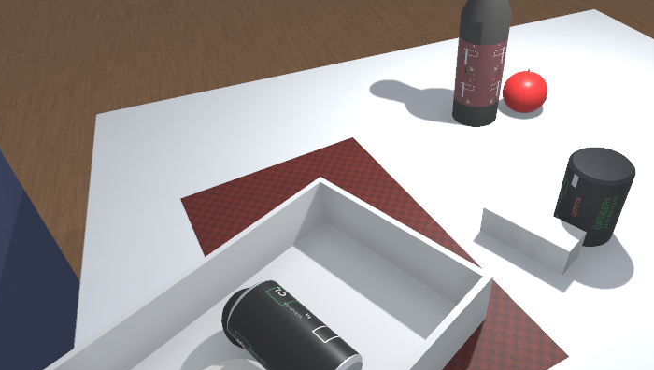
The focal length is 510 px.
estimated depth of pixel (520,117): 35 in
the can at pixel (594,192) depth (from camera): 23 in
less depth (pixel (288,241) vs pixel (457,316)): pixel (457,316)
